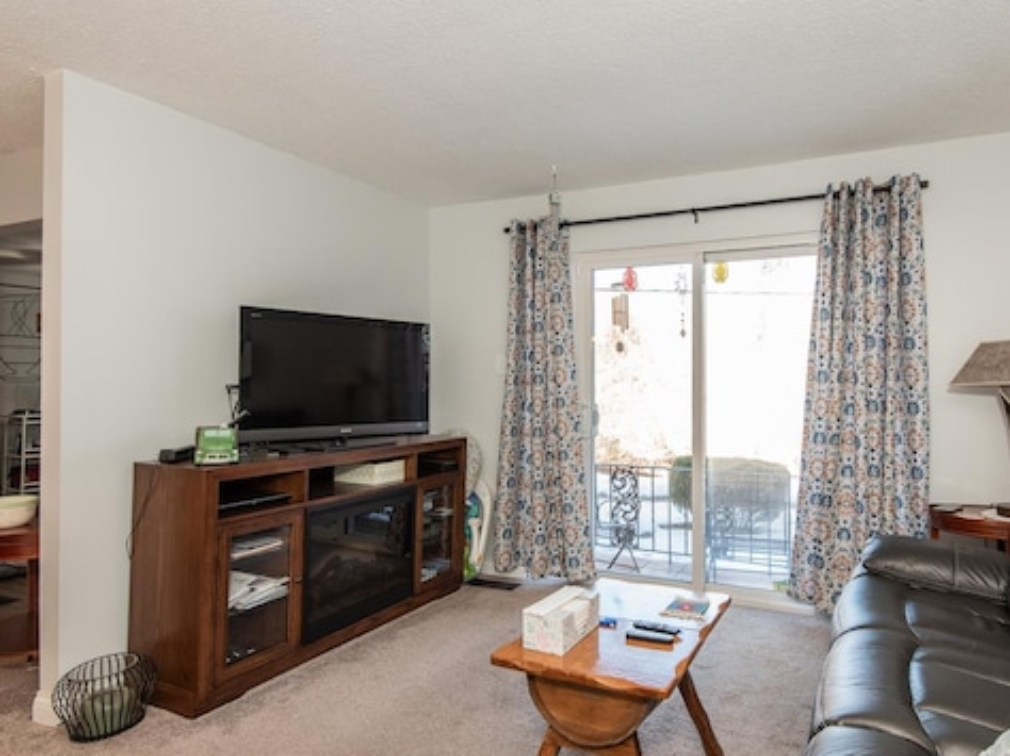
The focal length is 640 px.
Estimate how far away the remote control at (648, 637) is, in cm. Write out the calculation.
Edge pixels: (625, 633), (677, 641)
Actual size across the view ≈ 15.8 cm
Size in pixels = √((677 - 625)² + (641 - 633)²) = 53 px
Distance = focal length · actual size / size in pixels = 640 · 15.8 / 53 = 190.8 cm
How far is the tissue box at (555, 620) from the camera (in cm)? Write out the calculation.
Edge pixels: (521, 620), (598, 620)
Actual size across the view ≈ 22.4 cm
Size in pixels = 598 - 521 = 77 px
Distance = focal length · actual size / size in pixels = 640 · 22.4 / 77 = 186.2 cm
